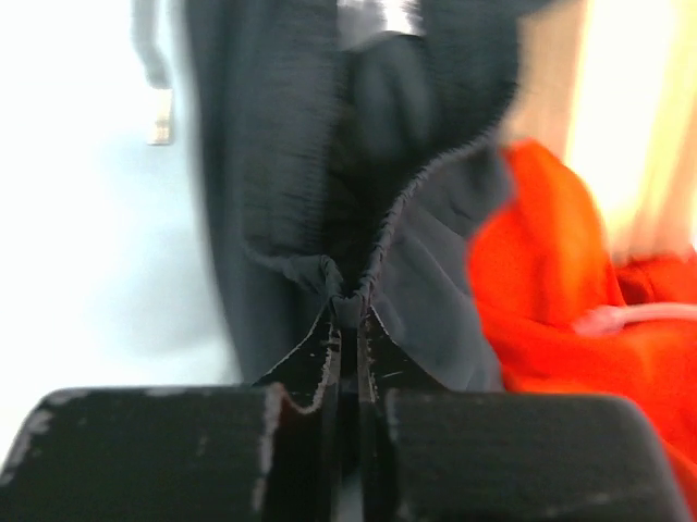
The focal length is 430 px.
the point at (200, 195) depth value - 17.0 centimeters
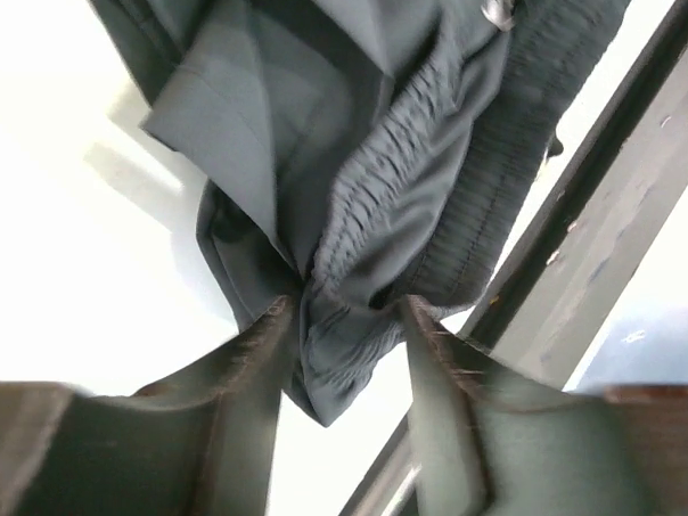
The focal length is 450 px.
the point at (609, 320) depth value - 38.5 centimeters
